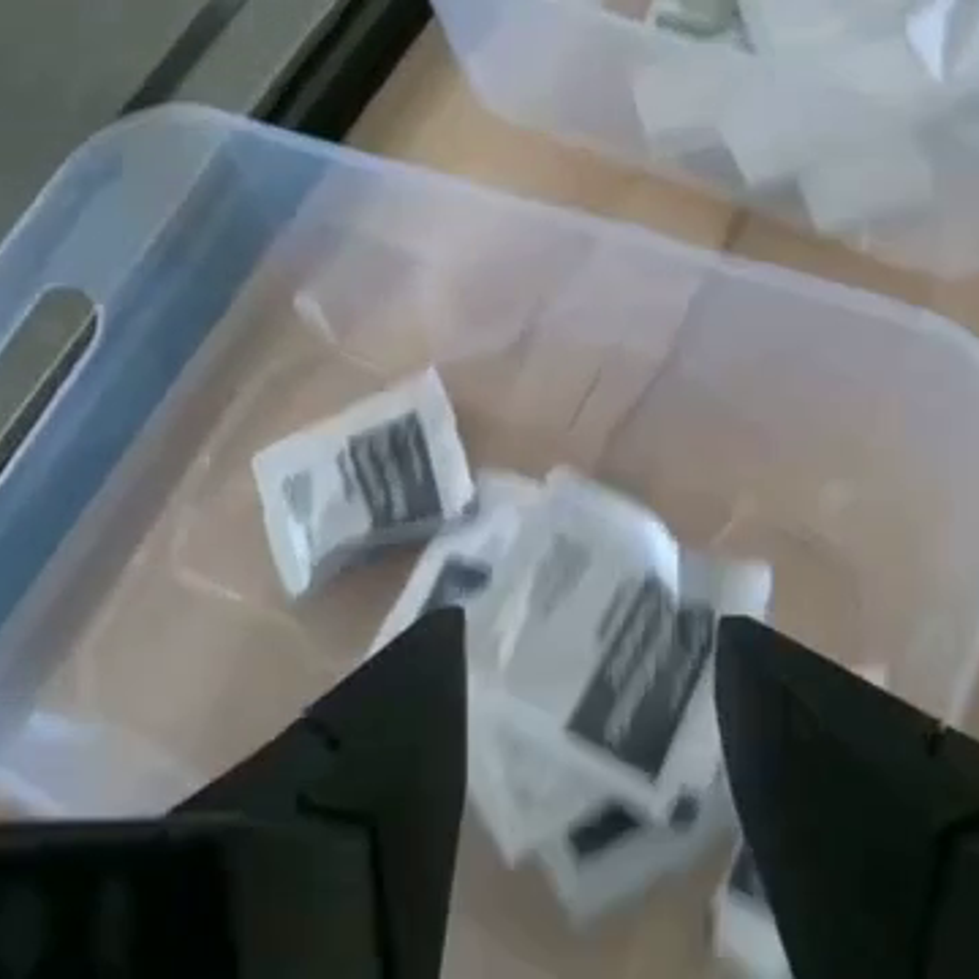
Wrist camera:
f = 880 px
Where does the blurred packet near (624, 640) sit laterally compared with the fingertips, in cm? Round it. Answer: 1 cm to the right
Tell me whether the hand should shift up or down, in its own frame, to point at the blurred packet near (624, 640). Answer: down
